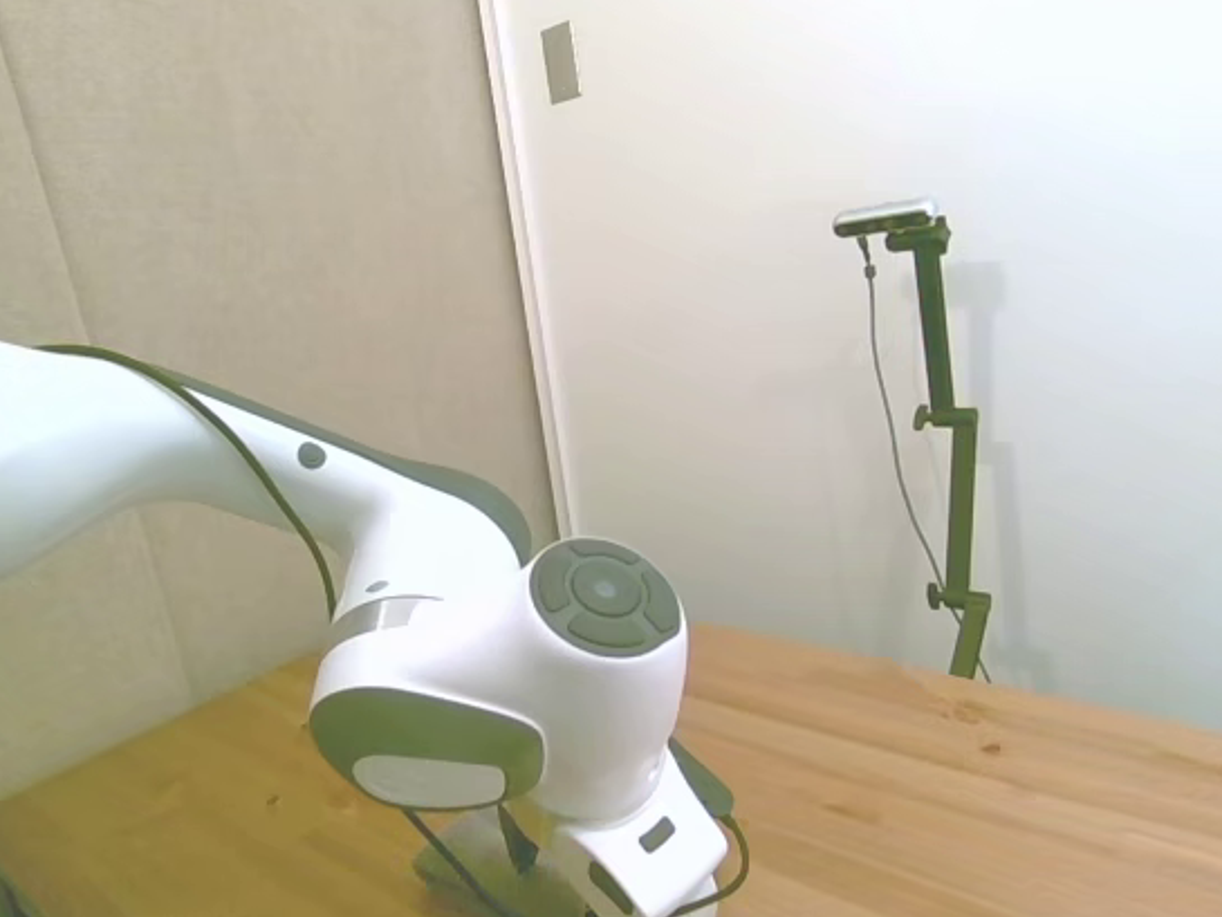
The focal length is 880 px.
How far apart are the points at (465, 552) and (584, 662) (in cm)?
10.4
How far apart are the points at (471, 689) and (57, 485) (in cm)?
18.3
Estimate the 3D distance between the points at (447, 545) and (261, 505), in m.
0.099
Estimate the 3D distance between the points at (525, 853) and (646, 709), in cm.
28.4
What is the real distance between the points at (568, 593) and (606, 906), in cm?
23.7
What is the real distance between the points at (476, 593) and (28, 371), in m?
0.200
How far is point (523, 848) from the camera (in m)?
0.610
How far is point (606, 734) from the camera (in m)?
0.397
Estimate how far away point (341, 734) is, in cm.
38.7
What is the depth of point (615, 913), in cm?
50.3
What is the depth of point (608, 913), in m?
0.511
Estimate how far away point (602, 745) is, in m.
0.402
